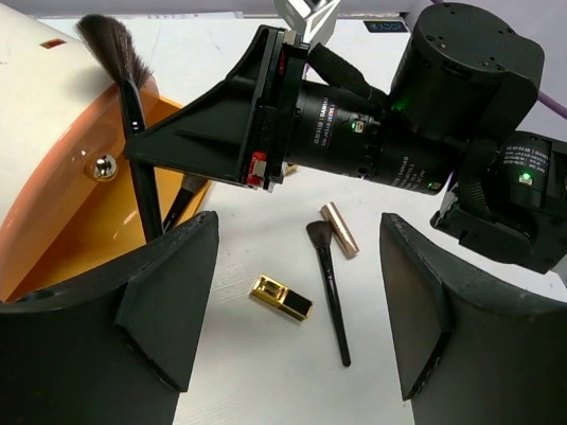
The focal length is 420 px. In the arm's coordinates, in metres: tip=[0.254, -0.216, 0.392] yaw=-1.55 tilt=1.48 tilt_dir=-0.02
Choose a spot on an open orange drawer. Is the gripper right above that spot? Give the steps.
Open orange drawer: pixel (76, 202)
Spot straight below the gripper: (169, 368)
Error right in the picture ≈ -0.106 m
Error up in the picture ≈ 0.084 m
Picture right, in the arm's axes = (cos(yaw), sin(yaw)) = (cos(-1.55), sin(-1.55)) = (0.021, -1.000)
Picture up, in the arm's axes = (-sin(yaw), cos(yaw)) = (1.000, 0.021)
Move = error right × picture right + error up × picture up = -0.106 × (0.021, -1.000) + 0.084 × (1.000, 0.021) = (0.082, 0.108) m
New position = tip + move = (0.254, -0.216) + (0.082, 0.108) = (0.336, -0.108) m
Length of the move = √(0.082² + 0.108²) = 0.136 m
Lined up (within 0.02 m)? 0.136 ≥ 0.02, so no
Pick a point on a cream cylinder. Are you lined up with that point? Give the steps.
Cream cylinder: pixel (23, 106)
Spot straight below the gripper: (169, 368)
Error right in the picture ≈ -0.142 m
Error up in the picture ≈ 0.110 m
Picture right, in the arm's axes = (cos(yaw), sin(yaw)) = (cos(-1.55), sin(-1.55)) = (0.021, -1.000)
Picture up, in the arm's axes = (-sin(yaw), cos(yaw)) = (1.000, 0.021)
Move = error right × picture right + error up × picture up = -0.142 × (0.021, -1.000) + 0.110 × (1.000, 0.021) = (0.107, 0.144) m
New position = tip + move = (0.254, -0.216) + (0.107, 0.144) = (0.361, -0.072) m
Length of the move = √(0.107² + 0.144²) = 0.179 m
Lined up (within 0.02 m)? 0.179 ≥ 0.02, so no
